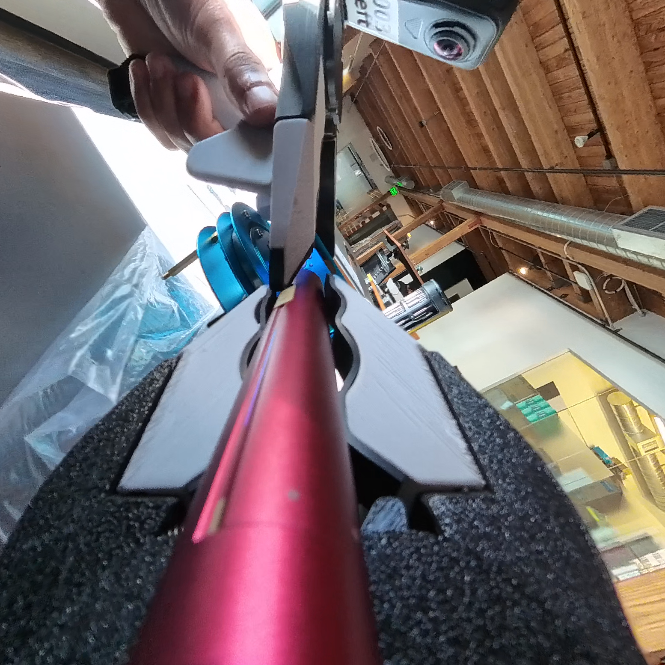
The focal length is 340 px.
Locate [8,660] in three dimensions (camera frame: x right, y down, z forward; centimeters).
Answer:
(-4.1, 4.1, 4.1)

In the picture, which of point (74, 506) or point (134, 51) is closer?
point (74, 506)

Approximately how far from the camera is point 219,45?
0.494 ft

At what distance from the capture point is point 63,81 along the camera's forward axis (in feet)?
5.472

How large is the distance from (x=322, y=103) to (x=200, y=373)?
12.5cm

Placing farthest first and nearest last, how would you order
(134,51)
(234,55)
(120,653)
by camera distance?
(134,51) > (234,55) > (120,653)

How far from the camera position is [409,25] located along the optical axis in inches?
6.94

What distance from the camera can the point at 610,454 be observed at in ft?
13.701

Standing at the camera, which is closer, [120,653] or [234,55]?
[120,653]

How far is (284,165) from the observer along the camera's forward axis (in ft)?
0.412

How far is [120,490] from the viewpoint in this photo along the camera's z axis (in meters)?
0.060

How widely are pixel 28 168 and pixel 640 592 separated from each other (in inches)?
111.55

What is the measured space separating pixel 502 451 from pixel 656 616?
268.8cm

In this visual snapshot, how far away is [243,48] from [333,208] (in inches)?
4.16

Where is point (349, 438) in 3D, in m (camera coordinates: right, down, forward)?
(0.003, 0.022, 0.073)

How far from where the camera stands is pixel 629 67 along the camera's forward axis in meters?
3.016

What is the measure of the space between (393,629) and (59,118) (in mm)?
325

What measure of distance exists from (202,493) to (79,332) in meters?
0.138

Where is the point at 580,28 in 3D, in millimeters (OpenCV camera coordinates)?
(1974, -2454, 2894)

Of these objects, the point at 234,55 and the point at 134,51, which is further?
the point at 134,51

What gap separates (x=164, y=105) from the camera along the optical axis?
0.172 m

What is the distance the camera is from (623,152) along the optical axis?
3310mm

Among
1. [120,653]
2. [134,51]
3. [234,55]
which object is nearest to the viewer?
[120,653]
